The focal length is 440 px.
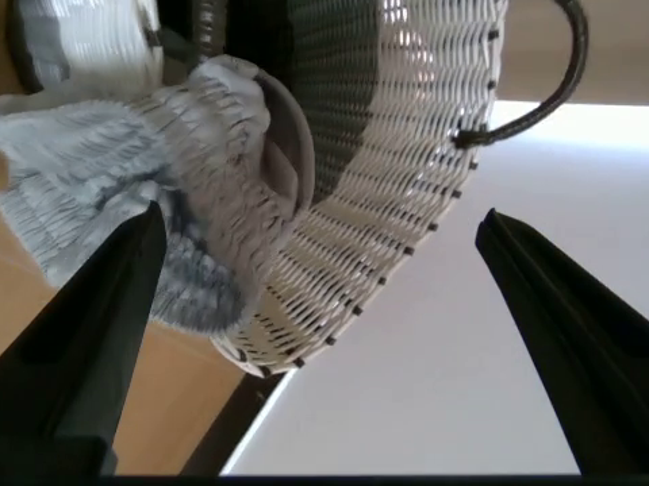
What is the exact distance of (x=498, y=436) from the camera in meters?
0.64

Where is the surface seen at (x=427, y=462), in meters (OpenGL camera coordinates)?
(0.149, -0.317, -0.639)

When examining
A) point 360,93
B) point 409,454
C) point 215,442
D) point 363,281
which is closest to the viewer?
point 363,281

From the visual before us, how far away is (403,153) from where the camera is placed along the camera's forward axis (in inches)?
17.71

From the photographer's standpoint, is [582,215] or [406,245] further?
[582,215]

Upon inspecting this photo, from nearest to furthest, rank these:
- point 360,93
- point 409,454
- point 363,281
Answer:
1. point 363,281
2. point 360,93
3. point 409,454

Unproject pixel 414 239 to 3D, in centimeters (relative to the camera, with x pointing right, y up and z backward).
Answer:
(8.1, 0.3, -40.1)

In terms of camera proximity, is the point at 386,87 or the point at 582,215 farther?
the point at 582,215

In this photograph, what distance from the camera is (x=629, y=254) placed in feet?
2.22

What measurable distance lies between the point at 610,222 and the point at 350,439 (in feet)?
1.74

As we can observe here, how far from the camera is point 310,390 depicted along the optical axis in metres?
0.77

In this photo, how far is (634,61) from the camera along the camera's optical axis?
706 millimetres

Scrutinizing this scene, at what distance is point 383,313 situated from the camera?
2.612ft

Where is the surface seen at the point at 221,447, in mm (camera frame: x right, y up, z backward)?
(-191, -379, -796)

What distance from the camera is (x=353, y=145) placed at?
49.6 centimetres

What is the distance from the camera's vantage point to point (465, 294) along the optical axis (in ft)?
2.52

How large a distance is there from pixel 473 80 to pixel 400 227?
0.463 feet

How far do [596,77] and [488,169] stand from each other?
0.22 meters

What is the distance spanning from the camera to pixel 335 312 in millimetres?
381

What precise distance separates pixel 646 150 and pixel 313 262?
0.62 m

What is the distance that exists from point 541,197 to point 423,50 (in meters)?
0.48

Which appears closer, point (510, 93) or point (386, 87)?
point (386, 87)

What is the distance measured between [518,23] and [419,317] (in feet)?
1.72
